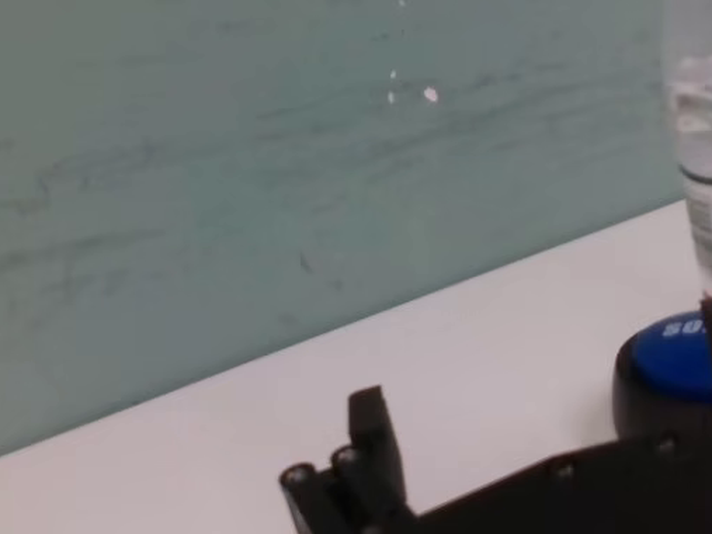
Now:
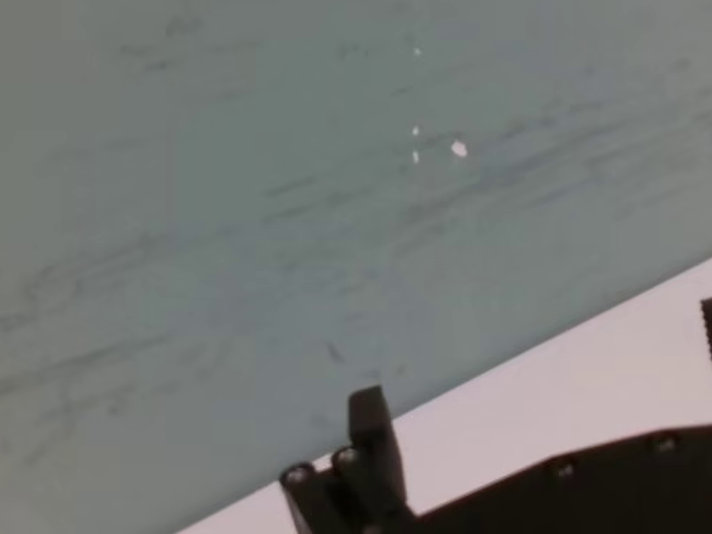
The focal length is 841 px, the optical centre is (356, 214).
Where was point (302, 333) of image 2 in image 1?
[275, 243]
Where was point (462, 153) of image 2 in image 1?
[433, 98]
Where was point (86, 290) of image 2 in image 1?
[90, 184]
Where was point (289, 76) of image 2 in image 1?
[284, 14]
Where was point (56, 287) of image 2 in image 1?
[65, 179]
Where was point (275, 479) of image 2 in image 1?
[241, 365]
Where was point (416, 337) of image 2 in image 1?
[375, 257]
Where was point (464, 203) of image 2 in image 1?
[429, 143]
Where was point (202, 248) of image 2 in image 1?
[194, 159]
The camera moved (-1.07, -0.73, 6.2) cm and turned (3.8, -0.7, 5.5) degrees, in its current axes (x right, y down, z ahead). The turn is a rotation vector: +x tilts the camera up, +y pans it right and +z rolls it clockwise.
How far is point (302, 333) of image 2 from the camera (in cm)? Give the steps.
Match in image 1: (275, 243)
Lens distortion: small
With the camera's turn undone = (275, 243) rotated by (-3.8, 0.7, -5.5) degrees = (291, 306)
Shift in y = 306 − 333 = -27 px
Pixels from centre = 306 − 214 = 92 px
Depth = (focal length × move down − pixels from centre × move ahead) / shift = (841 × (-0.73) − 92 × 6.2) / (-27) = (-613.93 − 570.4) / (-27) = -1184.33 / (-27) = 43.9 cm
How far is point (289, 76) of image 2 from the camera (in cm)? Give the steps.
Match in image 1: (284, 14)
Lens distortion: small
With the camera's turn undone = (284, 14) rotated by (-3.8, 0.7, -5.5) degrees = (279, 79)
Shift in x = 279 − 289 = -10 px
Pixels from centre = 279 − 356 = -77 px
Depth = (focal length × move right − pixels from centre × move ahead) / shift = (841 × (-1.07) − (-77) × 6.2) / (-10) = (-899.87 − (-477.4)) / (-10) = -422.47 / (-10) = 42.2 cm
